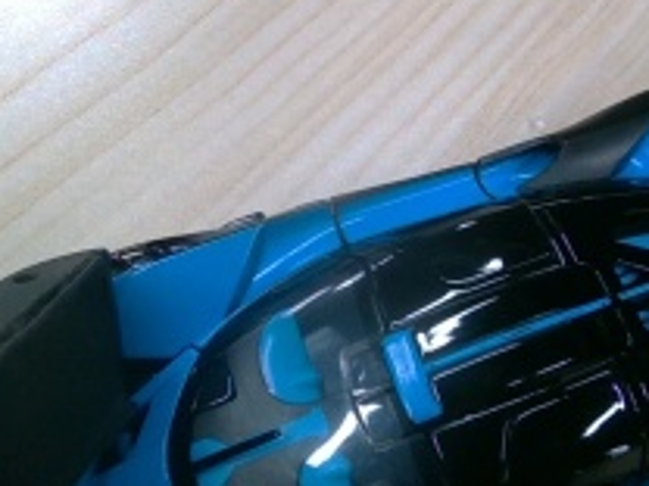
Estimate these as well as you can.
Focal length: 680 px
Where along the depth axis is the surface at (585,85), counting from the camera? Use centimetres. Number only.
14.4
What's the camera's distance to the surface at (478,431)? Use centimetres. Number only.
8.3
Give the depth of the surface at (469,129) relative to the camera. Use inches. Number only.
5.5
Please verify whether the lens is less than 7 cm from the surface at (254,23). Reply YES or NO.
NO
